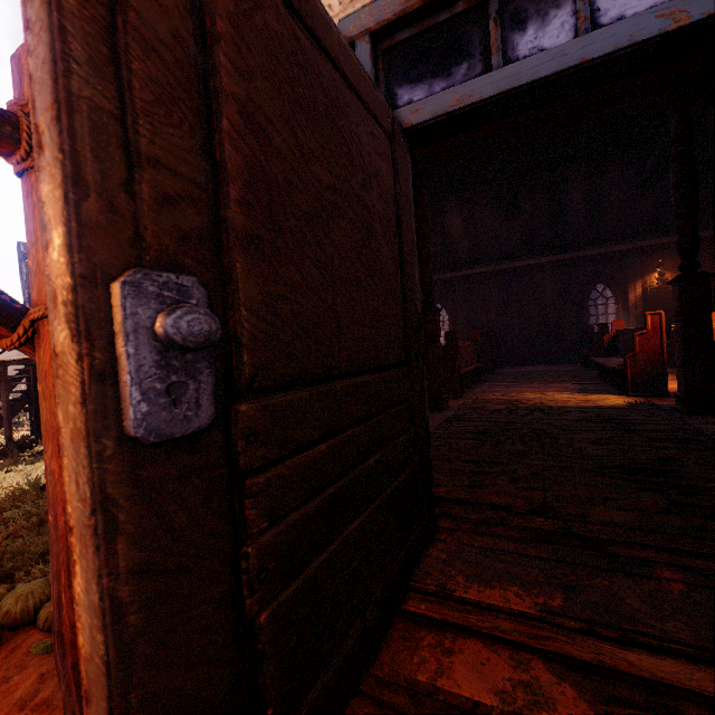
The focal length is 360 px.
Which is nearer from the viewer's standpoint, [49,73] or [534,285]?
[49,73]

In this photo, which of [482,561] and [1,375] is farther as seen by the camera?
[1,375]

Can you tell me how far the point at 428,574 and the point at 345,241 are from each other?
1.44 metres

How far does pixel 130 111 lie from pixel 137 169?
3.6 inches

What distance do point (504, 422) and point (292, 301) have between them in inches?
162

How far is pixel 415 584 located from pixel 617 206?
14808mm

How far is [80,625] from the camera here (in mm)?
542

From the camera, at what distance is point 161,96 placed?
0.63 metres

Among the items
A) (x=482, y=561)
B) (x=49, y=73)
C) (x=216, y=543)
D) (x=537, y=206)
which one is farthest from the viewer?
(x=537, y=206)

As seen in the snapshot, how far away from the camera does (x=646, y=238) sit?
12.5 metres

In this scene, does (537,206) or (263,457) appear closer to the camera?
(263,457)

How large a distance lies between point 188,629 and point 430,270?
575cm

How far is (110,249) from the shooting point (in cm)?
54

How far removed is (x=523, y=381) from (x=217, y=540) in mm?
9037

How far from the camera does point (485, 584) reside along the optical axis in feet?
4.87

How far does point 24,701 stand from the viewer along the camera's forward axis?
7.20ft

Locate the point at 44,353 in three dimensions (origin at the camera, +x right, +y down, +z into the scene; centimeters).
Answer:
(-136, -2, 155)

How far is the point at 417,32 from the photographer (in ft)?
6.05

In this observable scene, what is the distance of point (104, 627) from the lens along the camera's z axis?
51 cm

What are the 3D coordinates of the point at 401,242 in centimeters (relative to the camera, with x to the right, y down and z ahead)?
(22, -56, 175)

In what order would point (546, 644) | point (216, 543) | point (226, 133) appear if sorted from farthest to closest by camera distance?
1. point (546, 644)
2. point (226, 133)
3. point (216, 543)

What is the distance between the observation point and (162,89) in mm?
636

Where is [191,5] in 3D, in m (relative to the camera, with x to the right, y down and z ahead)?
(-0.33, -0.70, 0.71)
